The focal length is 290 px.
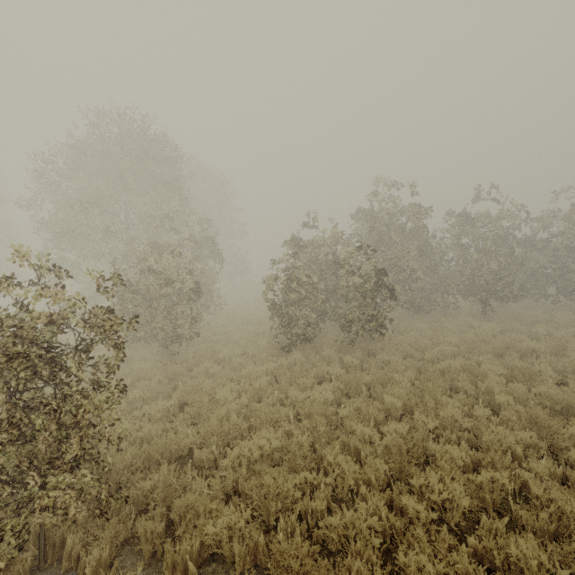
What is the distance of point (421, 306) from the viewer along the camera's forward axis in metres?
16.9

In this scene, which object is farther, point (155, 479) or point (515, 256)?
point (515, 256)

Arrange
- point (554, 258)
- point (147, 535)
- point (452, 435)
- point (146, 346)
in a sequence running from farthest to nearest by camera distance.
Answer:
point (554, 258) → point (146, 346) → point (452, 435) → point (147, 535)

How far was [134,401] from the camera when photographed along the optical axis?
7.79 m

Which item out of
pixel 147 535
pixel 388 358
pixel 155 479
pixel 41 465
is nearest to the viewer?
pixel 41 465

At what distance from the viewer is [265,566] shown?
3746mm

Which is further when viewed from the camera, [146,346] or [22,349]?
[146,346]

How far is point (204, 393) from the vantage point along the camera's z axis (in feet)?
25.7

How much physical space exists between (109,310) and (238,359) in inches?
253

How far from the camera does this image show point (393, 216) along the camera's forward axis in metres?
13.8

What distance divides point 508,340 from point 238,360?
10.4m

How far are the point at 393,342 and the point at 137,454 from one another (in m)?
9.77

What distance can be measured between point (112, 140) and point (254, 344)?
13760 millimetres

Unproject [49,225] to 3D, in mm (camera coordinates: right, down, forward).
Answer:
(-13742, -3611, 16625)

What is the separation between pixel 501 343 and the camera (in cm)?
1058

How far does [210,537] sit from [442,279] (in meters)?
16.3

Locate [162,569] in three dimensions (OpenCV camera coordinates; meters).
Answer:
(-1.63, 3.65, 3.73)

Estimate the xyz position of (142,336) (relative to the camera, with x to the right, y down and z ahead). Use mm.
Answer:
(-5977, 2017, 11844)

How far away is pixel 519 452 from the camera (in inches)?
203

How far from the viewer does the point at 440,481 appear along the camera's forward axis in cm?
457

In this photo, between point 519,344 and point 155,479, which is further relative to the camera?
point 519,344

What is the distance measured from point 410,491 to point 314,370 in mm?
4765

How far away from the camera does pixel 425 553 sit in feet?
11.0
